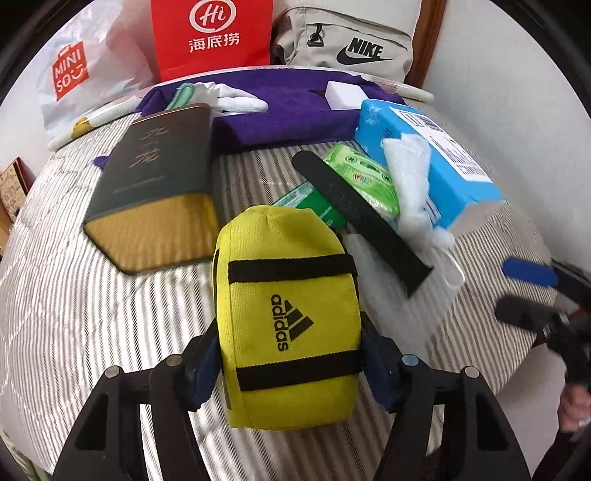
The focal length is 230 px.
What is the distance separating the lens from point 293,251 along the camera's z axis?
10.9 cm

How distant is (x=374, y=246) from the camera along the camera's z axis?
0.15m

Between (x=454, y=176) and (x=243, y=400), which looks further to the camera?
(x=454, y=176)

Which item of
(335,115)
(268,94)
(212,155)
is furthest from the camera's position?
(268,94)

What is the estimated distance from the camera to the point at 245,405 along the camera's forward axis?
0.08 meters

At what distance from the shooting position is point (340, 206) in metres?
0.15

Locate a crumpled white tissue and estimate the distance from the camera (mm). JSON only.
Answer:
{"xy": [410, 177], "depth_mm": 126}

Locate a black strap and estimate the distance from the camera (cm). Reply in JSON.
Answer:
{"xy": [362, 218], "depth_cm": 14.7}

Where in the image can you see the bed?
(92, 313)

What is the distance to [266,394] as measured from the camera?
81 mm

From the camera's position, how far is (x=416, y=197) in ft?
0.42

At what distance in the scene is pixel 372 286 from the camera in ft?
0.48

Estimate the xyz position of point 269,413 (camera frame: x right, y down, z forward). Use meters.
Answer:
(-0.009, 0.066, 0.079)

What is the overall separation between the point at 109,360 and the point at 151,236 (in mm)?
89

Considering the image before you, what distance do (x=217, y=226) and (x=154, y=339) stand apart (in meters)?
0.08

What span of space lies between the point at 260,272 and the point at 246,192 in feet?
0.32

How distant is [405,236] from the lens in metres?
0.14

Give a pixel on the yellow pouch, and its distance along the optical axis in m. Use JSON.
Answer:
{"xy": [291, 326], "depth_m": 0.095}

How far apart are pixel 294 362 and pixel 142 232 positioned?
9.9 centimetres

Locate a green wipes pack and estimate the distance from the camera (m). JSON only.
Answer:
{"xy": [364, 177], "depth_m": 0.156}

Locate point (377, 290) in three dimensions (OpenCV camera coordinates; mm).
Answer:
(57, 23, 144)

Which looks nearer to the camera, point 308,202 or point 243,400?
point 243,400
